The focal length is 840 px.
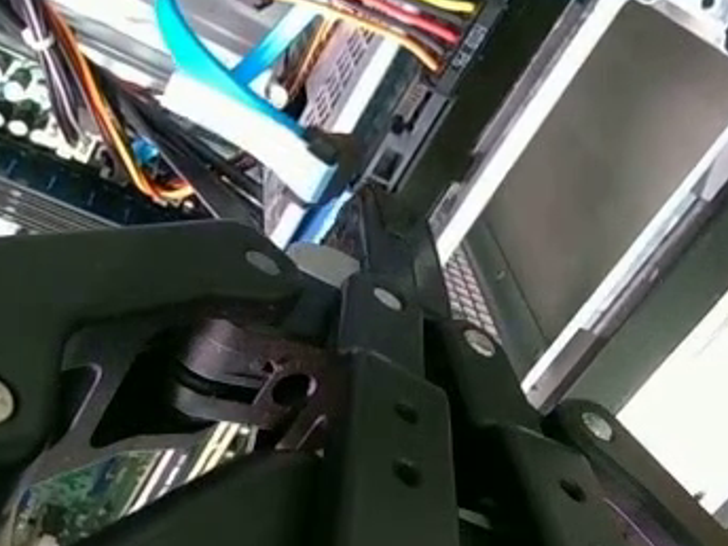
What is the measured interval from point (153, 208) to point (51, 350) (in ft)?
0.907

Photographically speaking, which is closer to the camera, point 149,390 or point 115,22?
point 149,390

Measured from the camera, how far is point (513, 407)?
0.377 feet

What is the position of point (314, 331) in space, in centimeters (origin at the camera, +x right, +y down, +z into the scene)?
(-0.7, 0.8, 12.0)

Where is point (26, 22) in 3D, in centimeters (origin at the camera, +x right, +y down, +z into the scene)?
(-10.6, -7.9, 26.0)

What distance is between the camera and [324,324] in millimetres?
122

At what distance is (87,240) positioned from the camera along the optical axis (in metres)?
0.099

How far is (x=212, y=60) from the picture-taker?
0.528 ft

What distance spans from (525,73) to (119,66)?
0.198m

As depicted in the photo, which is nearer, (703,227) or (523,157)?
(703,227)

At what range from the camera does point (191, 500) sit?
0.077 m

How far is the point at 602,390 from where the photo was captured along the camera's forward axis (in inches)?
9.07

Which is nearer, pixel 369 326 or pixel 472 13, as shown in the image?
pixel 369 326

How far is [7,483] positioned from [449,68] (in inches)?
6.02

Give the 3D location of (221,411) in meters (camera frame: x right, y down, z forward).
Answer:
(-0.020, 0.019, 0.114)

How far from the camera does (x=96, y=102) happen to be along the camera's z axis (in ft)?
0.919

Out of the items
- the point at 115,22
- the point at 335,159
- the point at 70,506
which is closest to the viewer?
the point at 335,159

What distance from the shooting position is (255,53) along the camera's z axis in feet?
0.973

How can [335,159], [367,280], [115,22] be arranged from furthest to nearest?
[115,22] → [335,159] → [367,280]

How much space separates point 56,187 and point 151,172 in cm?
4.2

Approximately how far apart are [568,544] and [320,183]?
8.7 cm

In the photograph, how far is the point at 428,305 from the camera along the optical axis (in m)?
0.136
